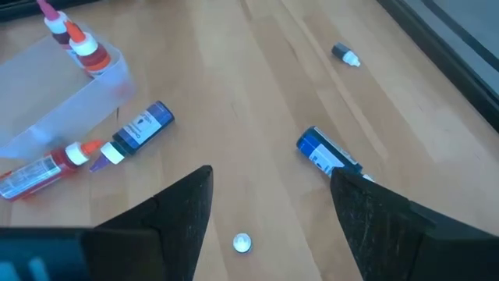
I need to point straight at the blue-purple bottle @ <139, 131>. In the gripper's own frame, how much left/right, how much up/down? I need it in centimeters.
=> left by 14.9 centimeters, down by 4.6 centimeters
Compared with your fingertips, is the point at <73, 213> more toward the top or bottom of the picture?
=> bottom
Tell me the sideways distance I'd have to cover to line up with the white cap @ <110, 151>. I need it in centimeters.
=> left by 18.1 centimeters
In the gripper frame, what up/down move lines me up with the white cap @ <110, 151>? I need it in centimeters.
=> down by 6.6 centimeters
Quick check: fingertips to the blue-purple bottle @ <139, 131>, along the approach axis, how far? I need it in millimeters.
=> 208 millimeters
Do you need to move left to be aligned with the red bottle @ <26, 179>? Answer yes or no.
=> yes
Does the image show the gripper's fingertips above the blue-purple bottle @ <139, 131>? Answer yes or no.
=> no
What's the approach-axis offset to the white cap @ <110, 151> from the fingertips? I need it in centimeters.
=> 19.0 centimeters
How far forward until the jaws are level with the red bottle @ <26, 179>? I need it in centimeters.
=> 16.7 centimeters
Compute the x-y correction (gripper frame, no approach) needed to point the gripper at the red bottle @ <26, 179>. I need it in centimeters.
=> left by 27.4 centimeters, down by 9.3 centimeters
